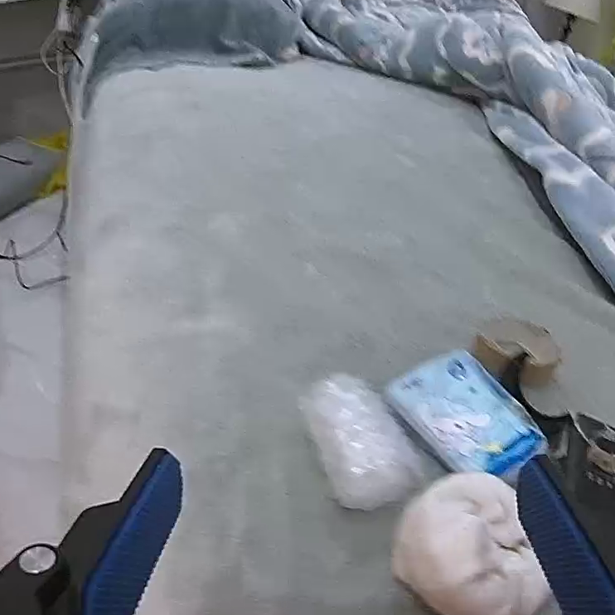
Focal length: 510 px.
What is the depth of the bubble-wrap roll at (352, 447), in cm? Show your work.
Real span ≈ 3.9 cm
Edges: (323, 471), (393, 415)
Span in pixels = √((393 - 323)² + (471 - 415)²) = 90 px
Depth = focal length × real span / span in pixels = 510 × 3.9 / 90 = 22.1 cm
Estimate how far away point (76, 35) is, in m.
1.087
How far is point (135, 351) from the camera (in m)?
0.275
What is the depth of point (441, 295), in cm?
35.0
